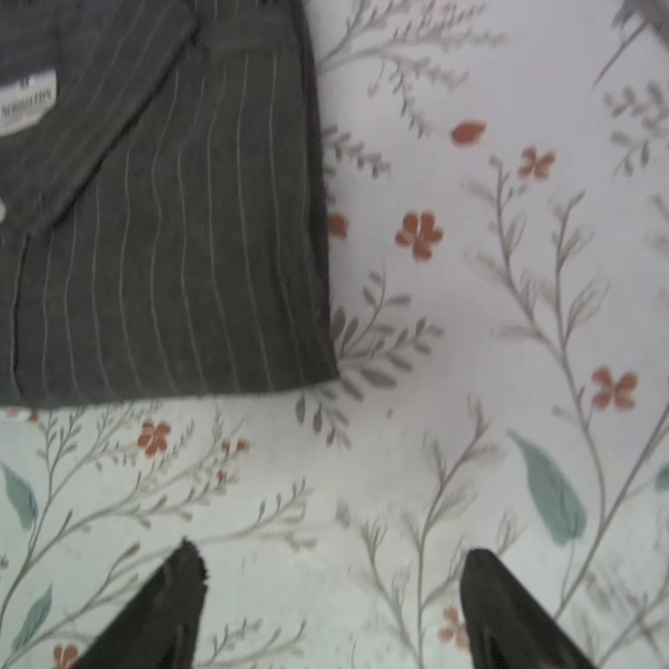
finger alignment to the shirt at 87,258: Left by 0.096 meters / up by 0.044 meters.
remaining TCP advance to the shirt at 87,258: 0.091 meters.
